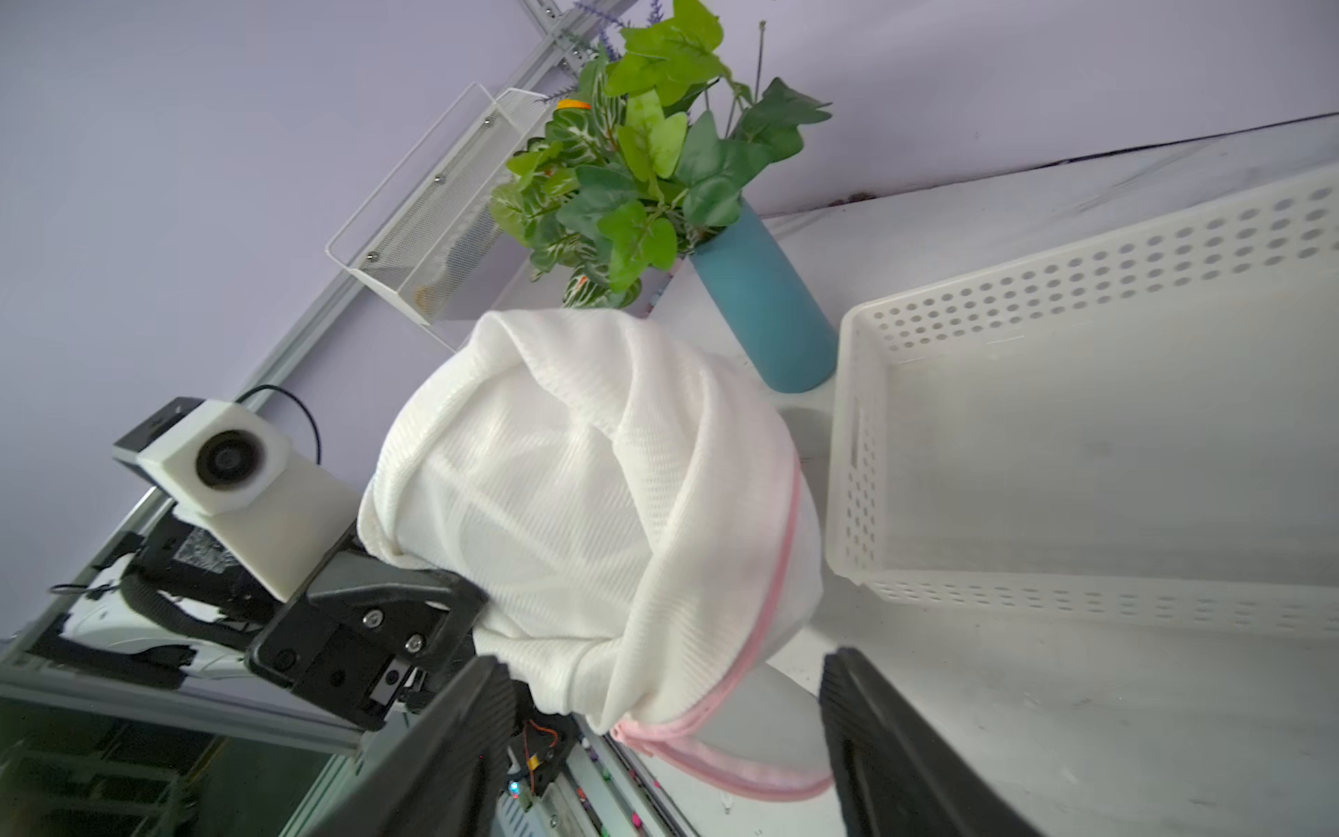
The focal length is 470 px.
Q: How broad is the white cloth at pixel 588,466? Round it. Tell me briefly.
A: Width-wise, the white cloth at pixel 588,466 comes in at 12 cm.
